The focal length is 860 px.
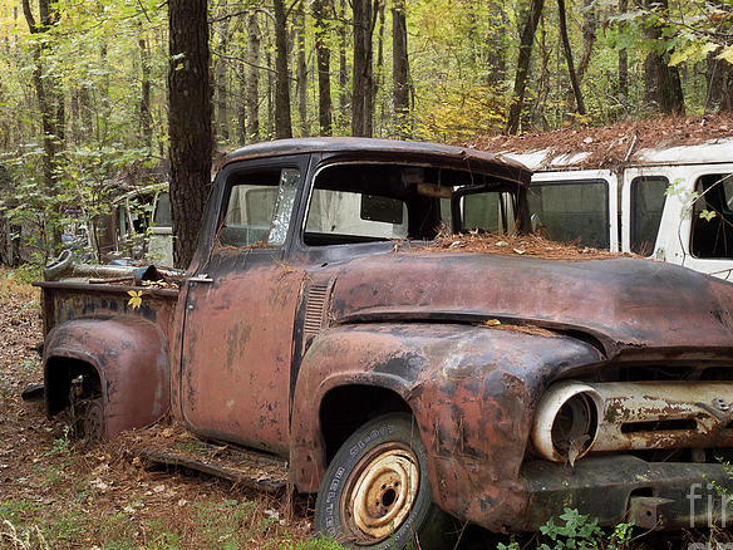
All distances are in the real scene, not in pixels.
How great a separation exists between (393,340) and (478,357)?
20.5 inches

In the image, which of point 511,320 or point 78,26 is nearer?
point 511,320

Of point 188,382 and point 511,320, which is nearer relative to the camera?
point 511,320

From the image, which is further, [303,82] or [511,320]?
[303,82]

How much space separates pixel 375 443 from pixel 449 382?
0.60m

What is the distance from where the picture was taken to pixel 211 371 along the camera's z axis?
4928 millimetres

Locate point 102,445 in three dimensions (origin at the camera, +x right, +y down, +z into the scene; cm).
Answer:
(-170, 109, 553)

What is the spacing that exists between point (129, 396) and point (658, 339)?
3379 millimetres

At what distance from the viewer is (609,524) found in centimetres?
328

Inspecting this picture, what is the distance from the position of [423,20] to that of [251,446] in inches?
678

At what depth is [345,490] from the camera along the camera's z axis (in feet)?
12.4

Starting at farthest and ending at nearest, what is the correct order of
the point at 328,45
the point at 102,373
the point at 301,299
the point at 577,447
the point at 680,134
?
the point at 328,45 > the point at 680,134 > the point at 102,373 > the point at 301,299 > the point at 577,447

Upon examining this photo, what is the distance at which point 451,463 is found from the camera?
3283 mm

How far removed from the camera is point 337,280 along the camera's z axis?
171 inches

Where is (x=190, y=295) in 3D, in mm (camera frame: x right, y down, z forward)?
(-1063, 123, 5159)

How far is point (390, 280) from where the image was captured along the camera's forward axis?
13.5 feet

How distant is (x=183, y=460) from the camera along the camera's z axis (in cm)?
492

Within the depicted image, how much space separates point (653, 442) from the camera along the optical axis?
3466 millimetres

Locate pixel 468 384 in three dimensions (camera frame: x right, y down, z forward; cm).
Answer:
(39, 41, 328)

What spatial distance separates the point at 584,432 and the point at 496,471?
39cm

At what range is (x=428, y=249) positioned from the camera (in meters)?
4.41

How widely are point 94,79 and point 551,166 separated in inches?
381

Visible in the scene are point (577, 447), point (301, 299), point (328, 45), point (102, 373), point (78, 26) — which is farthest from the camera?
point (328, 45)
